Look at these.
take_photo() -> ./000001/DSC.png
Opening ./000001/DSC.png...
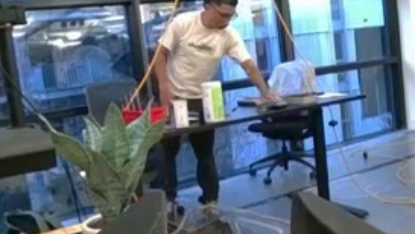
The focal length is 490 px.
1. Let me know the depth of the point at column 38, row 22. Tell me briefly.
The point at column 38, row 22 sits about 3.88 meters away.
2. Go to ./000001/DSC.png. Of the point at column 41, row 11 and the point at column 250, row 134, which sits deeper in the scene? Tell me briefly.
The point at column 250, row 134 sits farther back.
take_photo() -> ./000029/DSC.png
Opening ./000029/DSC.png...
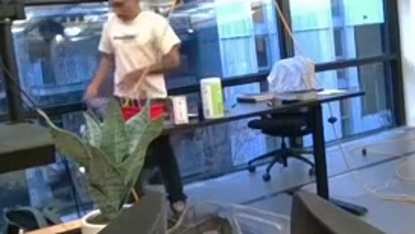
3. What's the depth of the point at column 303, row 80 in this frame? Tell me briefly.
4.22 meters.
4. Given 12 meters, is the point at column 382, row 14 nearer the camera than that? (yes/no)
yes
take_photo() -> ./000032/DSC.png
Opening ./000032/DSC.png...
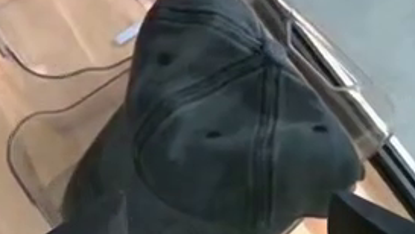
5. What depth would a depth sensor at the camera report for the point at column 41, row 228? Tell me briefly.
Its depth is about 0.38 meters.
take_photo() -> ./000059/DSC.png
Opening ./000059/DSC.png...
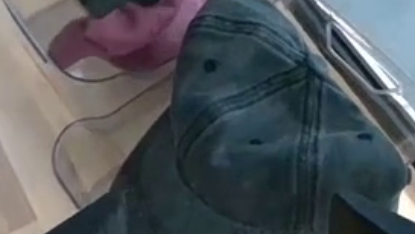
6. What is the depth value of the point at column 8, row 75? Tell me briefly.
Depth: 0.45 meters.
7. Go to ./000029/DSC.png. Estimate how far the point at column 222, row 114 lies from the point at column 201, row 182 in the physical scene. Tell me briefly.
~1.76 meters
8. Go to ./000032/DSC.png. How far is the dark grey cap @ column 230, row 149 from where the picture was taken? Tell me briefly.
0.29 meters.
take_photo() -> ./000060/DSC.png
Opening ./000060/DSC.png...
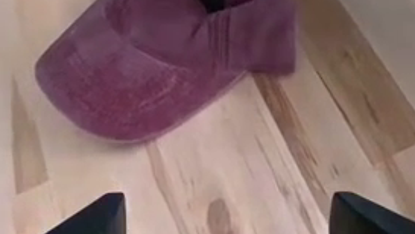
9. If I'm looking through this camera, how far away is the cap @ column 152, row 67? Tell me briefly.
I'd estimate 0.36 meters.
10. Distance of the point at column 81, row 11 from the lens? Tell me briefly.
Approximately 0.46 meters.
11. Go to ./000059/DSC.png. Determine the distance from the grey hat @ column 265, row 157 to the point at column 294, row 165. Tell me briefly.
Best guess: 0.02 meters.
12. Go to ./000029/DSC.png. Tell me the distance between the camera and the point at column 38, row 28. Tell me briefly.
That's 3.88 meters.
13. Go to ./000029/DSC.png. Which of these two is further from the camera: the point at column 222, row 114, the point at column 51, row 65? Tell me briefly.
The point at column 51, row 65 lies farther out.
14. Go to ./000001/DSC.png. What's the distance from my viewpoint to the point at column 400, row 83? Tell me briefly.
Roughly 5.69 meters.
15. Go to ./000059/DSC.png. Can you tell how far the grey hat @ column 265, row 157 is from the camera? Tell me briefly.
About 0.29 meters.
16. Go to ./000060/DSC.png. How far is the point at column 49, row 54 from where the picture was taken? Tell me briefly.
Depth: 0.39 meters.
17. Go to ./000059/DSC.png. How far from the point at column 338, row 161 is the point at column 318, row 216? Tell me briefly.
~0.04 meters
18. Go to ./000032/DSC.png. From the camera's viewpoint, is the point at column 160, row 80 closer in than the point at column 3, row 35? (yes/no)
yes
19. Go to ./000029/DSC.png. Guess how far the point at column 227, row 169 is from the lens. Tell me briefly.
Its depth is about 4.54 meters.
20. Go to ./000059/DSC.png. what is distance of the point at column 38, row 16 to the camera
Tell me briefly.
That's 0.48 meters.
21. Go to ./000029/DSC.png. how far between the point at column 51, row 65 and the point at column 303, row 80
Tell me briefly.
Roughly 2.09 meters.
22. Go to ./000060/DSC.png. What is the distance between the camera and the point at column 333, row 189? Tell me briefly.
Around 0.33 meters.
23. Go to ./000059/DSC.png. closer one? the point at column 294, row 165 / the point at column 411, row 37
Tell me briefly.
The point at column 294, row 165, it seems.
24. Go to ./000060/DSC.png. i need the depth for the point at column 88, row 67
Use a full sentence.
The camera is 0.37 meters from the point at column 88, row 67.
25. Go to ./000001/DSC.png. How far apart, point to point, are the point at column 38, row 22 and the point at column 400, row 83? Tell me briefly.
It comes to 3.99 meters.
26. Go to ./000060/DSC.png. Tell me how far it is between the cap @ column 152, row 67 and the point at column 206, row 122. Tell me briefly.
Straight line: 0.06 meters.
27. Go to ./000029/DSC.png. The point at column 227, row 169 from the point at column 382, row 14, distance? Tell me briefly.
Looks like 2.64 meters.
